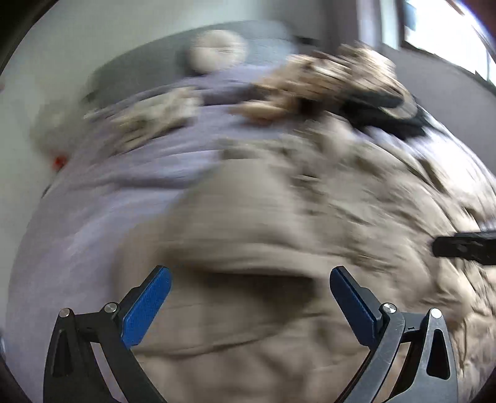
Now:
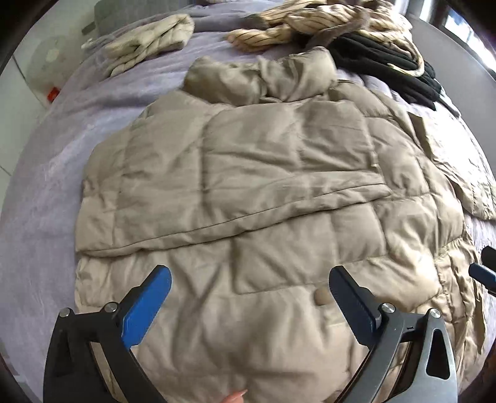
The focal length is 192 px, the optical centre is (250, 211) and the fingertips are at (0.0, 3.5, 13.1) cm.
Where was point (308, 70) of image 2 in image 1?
[332, 141]
